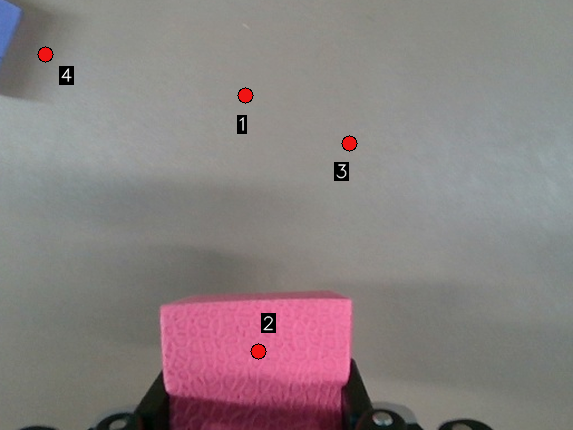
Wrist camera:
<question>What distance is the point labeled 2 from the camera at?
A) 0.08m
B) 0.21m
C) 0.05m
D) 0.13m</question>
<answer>D</answer>
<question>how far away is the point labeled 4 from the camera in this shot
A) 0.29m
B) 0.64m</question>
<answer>A</answer>
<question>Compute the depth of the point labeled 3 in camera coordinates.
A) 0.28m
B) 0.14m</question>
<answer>A</answer>
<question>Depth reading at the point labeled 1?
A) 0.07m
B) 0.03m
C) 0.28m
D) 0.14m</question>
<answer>C</answer>
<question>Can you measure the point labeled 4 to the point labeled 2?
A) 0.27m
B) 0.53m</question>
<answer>A</answer>
